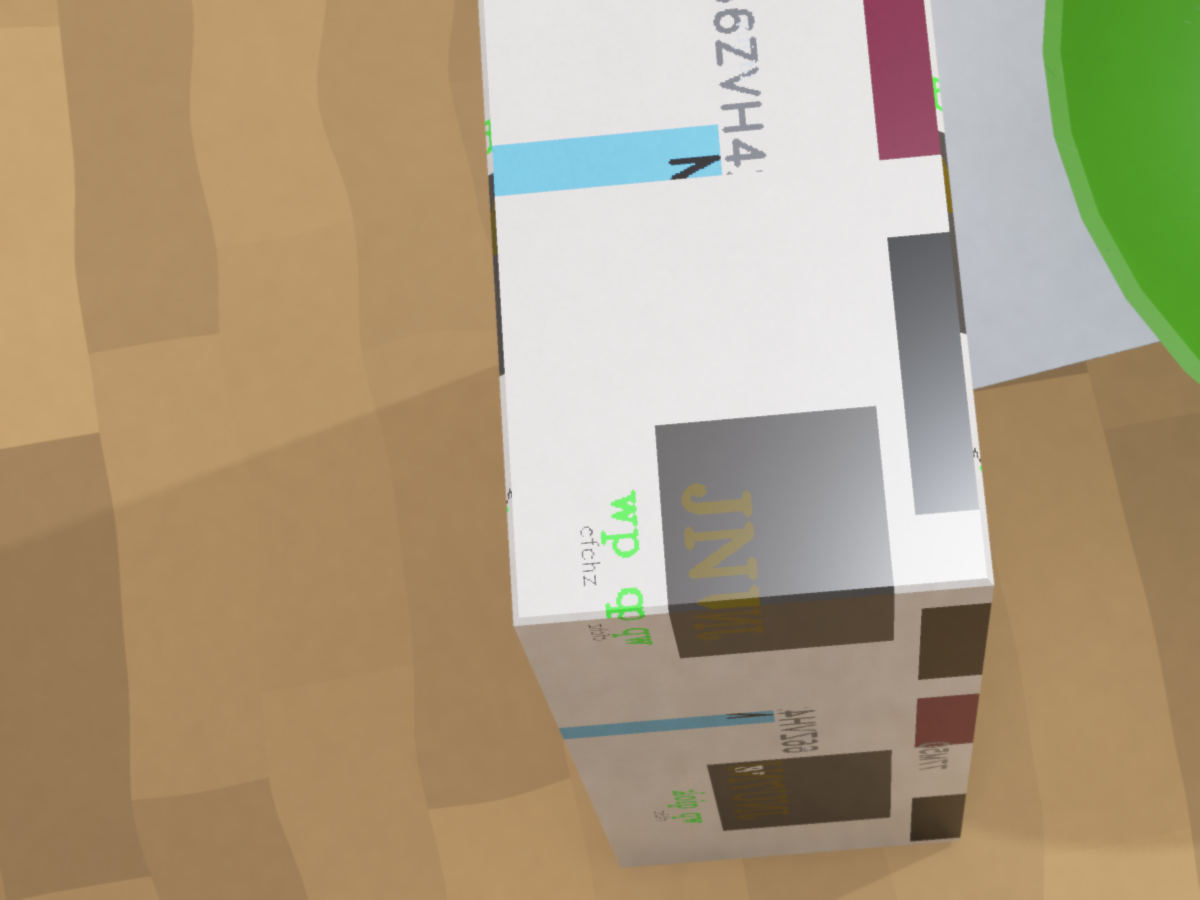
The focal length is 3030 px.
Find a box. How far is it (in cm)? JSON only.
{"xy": [738, 417], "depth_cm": 37.5}
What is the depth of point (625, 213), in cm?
38.5
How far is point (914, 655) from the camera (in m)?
0.396
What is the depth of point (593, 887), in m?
0.524
